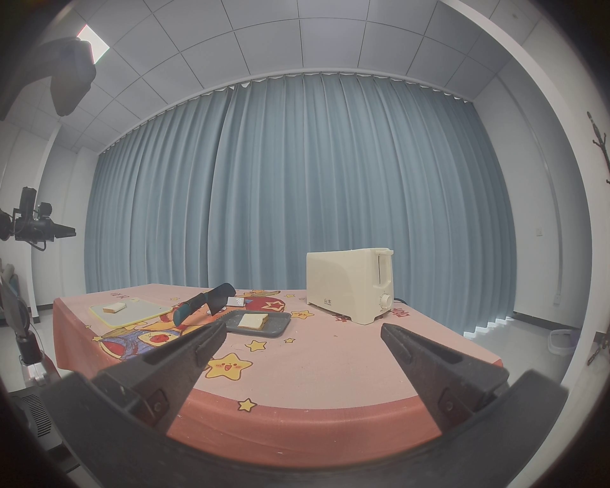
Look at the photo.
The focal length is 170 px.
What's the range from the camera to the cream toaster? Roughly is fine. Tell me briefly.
Along the camera's viewing axis, the cream toaster is 0.34 m out.

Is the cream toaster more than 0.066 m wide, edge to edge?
yes

